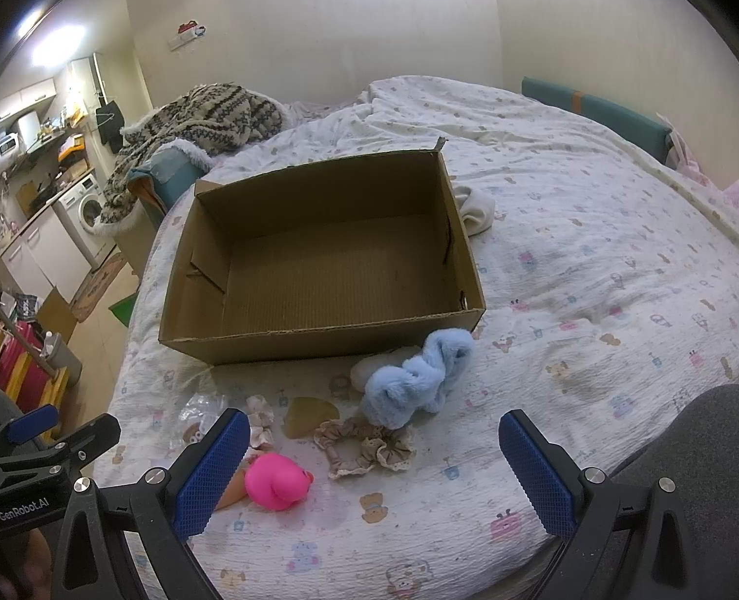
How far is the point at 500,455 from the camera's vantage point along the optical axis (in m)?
0.188

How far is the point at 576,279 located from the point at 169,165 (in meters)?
0.809

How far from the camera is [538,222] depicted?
1.306ft

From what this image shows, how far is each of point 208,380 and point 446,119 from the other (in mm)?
1190

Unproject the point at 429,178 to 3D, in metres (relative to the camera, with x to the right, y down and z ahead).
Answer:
(0.065, -0.136, 0.313)

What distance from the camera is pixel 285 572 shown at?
13.6 cm

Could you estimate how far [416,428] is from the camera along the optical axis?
0.736 ft

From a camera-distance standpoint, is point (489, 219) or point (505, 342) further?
point (489, 219)

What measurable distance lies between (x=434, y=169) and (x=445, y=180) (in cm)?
4.2

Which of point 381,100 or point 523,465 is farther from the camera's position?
point 381,100

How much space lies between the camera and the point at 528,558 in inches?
4.67

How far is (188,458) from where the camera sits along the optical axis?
0.226ft

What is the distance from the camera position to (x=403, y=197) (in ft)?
1.121

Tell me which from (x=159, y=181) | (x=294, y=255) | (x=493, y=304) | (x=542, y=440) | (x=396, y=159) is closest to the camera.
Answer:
(x=542, y=440)

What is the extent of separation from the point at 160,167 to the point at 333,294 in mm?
541

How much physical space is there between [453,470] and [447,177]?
0.255 metres

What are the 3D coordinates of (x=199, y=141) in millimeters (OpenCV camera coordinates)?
(-462, -445, 643)

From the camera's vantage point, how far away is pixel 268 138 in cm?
98.4

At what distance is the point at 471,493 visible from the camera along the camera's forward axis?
16.8 cm

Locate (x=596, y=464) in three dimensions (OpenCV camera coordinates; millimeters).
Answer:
(176, 122, 155)

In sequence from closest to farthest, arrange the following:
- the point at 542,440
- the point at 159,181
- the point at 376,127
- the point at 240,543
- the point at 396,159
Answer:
the point at 542,440 → the point at 240,543 → the point at 396,159 → the point at 159,181 → the point at 376,127

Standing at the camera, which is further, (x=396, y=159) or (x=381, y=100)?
(x=381, y=100)

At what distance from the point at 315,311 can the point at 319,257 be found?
73 millimetres
